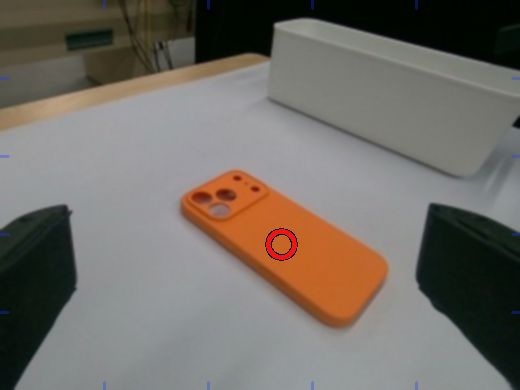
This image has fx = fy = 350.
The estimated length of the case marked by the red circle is 15 centimetres.
